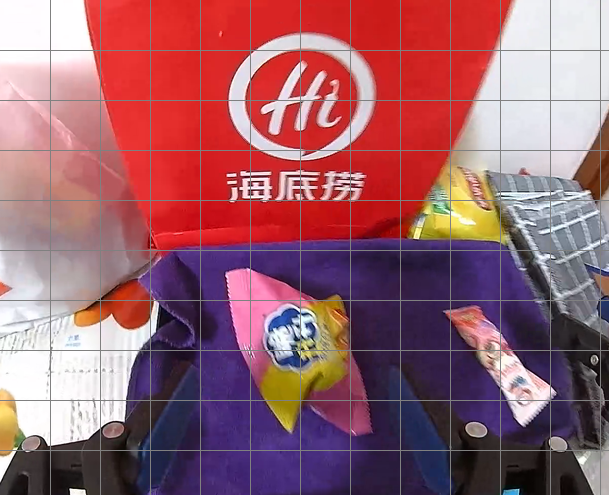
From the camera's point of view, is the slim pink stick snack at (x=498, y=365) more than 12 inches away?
nope
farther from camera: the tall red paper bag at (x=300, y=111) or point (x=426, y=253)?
point (x=426, y=253)
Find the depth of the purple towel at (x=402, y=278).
around 10.8 inches
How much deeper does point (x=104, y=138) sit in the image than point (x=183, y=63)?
around 4.5 inches
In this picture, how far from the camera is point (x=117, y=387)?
around 7.5 inches
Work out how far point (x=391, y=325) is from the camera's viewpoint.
around 9.7 inches
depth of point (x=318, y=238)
around 10.2 inches
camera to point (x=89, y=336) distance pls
around 8.3 inches
